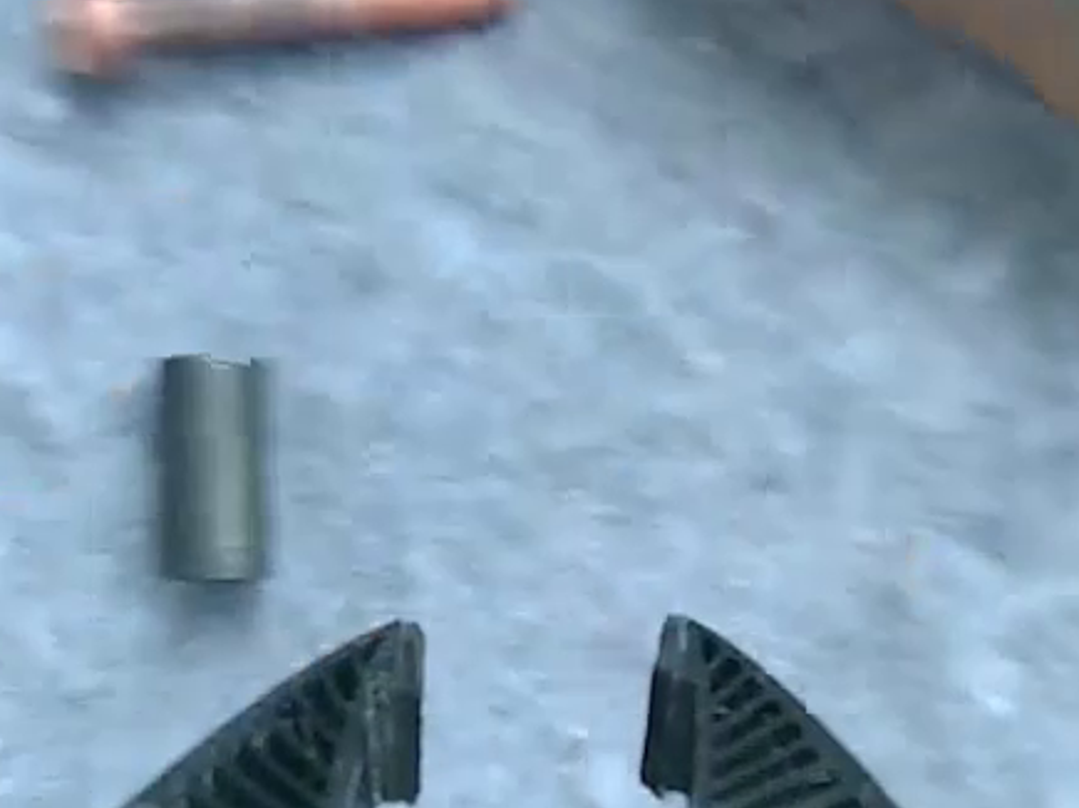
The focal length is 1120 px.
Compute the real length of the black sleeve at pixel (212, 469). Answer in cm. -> Approx. 3.4 centimetres
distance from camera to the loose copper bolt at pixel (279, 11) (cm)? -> Approx. 18.0 centimetres
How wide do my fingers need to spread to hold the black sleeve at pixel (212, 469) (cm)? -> Approx. 1.7 centimetres
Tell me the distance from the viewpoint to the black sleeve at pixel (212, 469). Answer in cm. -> Approx. 16.8 centimetres
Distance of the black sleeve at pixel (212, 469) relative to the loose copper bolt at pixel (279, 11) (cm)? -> Approx. 7.5 centimetres
